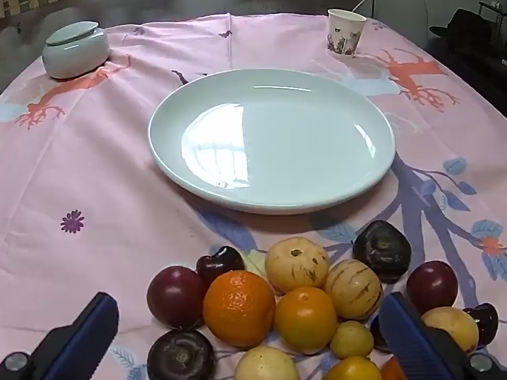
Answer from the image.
Which is nearer to us in this shot, the white plate or the orange at pixel (240, 299)?
orange

Before I do anything, I need to know how wide the orange at pixel (240, 299) is. (Unit: mm)
43

Estimate how far from the lens the small yellow-tan fruit at pixel (295, 263) is. (Unit: mm)
204

